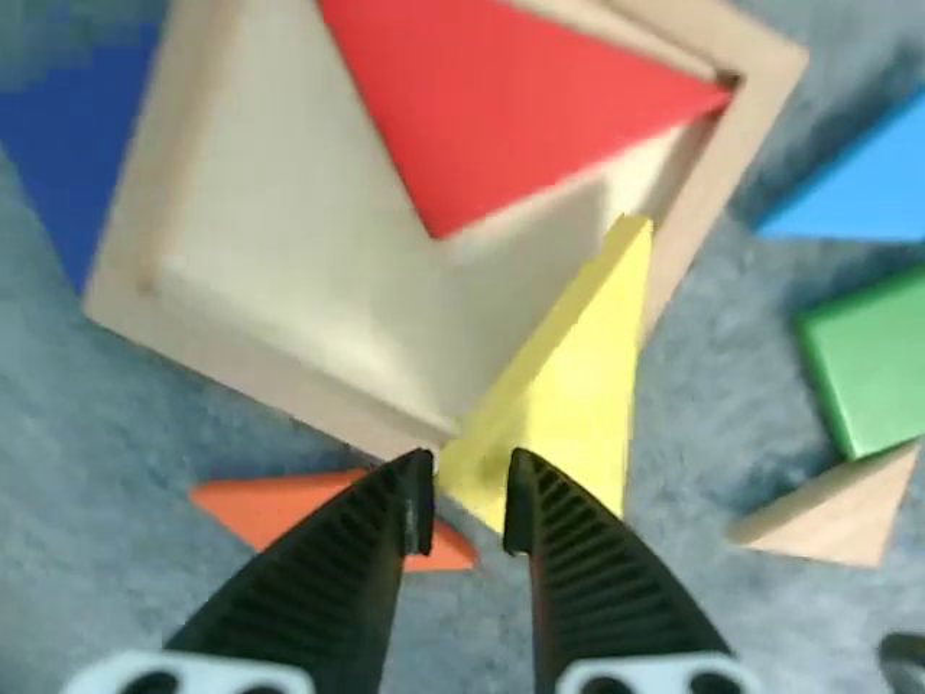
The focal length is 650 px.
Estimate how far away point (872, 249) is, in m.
0.145
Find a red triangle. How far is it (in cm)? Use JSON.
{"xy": [490, 101], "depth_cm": 13.6}
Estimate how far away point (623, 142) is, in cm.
13.7
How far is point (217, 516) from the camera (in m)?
0.169
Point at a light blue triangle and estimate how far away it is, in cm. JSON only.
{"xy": [860, 188], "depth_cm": 13.4}
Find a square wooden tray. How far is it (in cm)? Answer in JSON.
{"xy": [289, 247], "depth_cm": 15.4}
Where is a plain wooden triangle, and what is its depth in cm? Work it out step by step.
Pixel: (837, 513)
Endpoints: (818, 477), (845, 564)
Apparent size = sqrt((845 - 818)^2 + (564 - 477)^2) = 91 px
True size: about 2.1 cm
Depth = focal length * true size / apparent size = 650 * 2.1 / 91 = 15.0 cm
